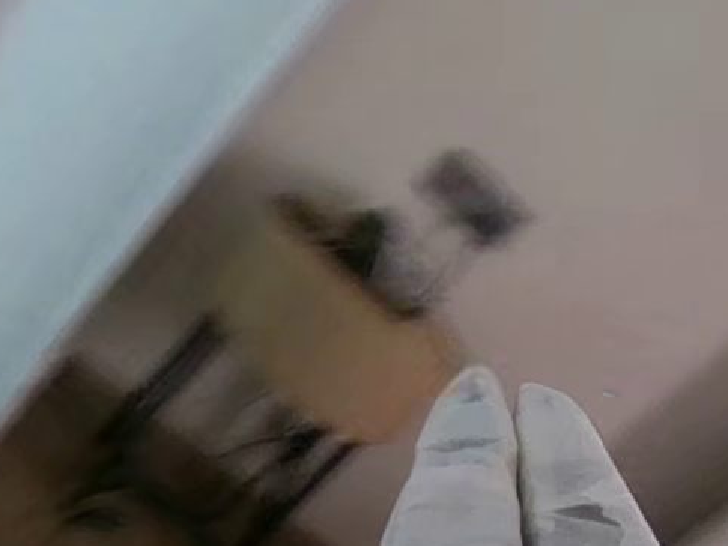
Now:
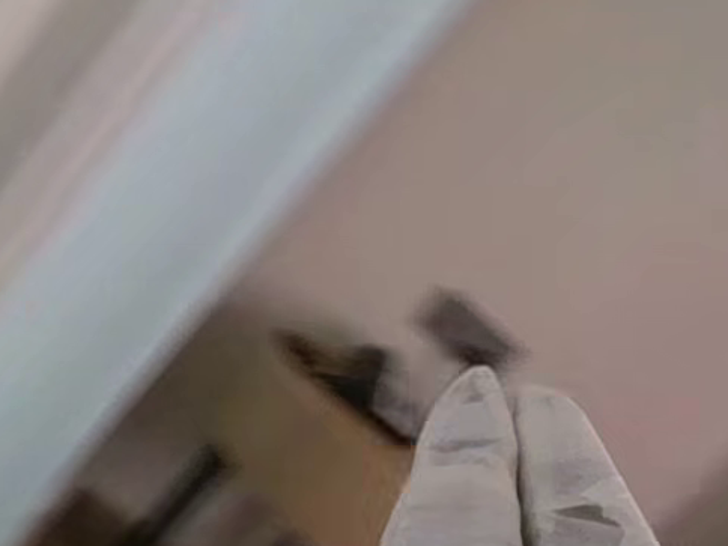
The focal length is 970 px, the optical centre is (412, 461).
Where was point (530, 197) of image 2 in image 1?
[543, 50]
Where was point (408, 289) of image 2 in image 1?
[415, 152]
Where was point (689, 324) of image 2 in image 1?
[707, 191]
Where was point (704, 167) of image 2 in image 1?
out of view
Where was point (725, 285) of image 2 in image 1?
out of view
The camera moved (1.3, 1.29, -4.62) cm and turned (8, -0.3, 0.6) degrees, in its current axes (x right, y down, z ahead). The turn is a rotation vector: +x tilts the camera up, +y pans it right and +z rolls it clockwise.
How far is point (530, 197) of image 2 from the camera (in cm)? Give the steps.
Same point in image 1: (543, 50)
Lens distortion: small
Without the rotation = (543, 50) rotated by (-8, 0.3, -0.6) degrees = (538, 200)
Parallax in x = 538 − 530 = 8 px, too small to triangulate
Depth ≈ 187.4 cm
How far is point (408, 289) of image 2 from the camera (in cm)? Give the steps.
Same point in image 1: (415, 152)
Lens distortion: small
Without the rotation = (415, 152) rotated by (-8, 0.3, -0.6) degrees = (417, 296)
Parallax in x = 417 − 408 = 9 px, too small to triangulate
Depth ≈ 194.5 cm
